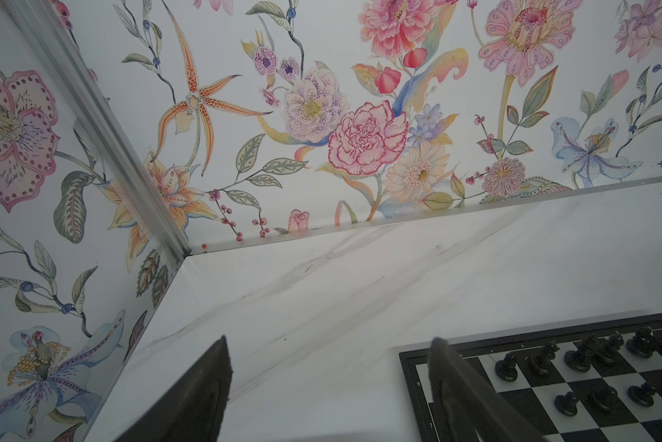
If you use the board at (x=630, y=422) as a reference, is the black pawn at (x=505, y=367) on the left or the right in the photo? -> left
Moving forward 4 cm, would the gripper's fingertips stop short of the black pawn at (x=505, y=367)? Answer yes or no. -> yes
